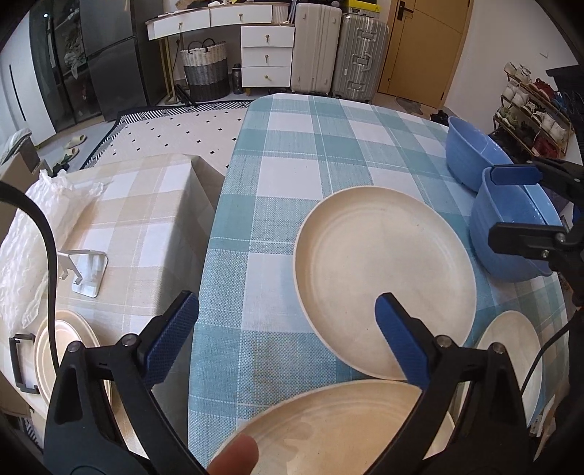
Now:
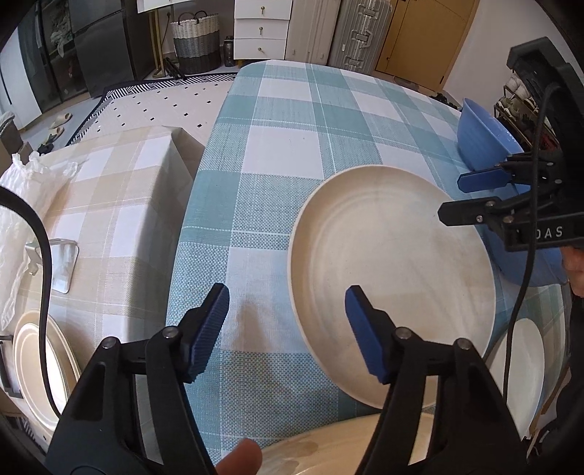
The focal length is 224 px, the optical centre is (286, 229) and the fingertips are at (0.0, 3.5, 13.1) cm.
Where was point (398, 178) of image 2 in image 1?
[386, 196]
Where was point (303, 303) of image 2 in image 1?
[306, 293]
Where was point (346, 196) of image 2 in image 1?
[340, 212]
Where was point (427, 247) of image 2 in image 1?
[413, 253]
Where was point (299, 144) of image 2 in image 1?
[302, 171]
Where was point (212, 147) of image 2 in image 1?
[231, 175]
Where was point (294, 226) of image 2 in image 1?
[297, 235]
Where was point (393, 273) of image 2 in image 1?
[383, 273]
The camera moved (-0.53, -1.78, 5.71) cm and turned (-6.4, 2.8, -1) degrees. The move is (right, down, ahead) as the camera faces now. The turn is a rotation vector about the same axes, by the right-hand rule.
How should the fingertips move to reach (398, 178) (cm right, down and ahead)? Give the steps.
Match in image 1: (386, 196)
Lens distortion: too large to triangulate
Depth by eye ~ 22.9 cm
Right of the camera ~ 12.7 cm
Down from the camera ~ -5.9 cm
From the fingertips = (right, down, depth) - fingertips = (12.7, -5.9, 22.9) - (0.0, 3.5, 13.1) = (12.7, -9.4, 9.8) cm
Between the fingers? no
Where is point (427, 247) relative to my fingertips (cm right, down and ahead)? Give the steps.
Match in image 1: (413, 253)
Lens distortion: too large to triangulate
Depth by eye ~ 21.4 cm
Right of the camera ~ 15.7 cm
Down from the camera ~ 2.1 cm
From the fingertips = (right, down, depth) - fingertips = (15.7, 2.1, 21.4) - (0.0, 3.5, 13.1) = (15.7, -1.4, 8.3) cm
Between the fingers? no
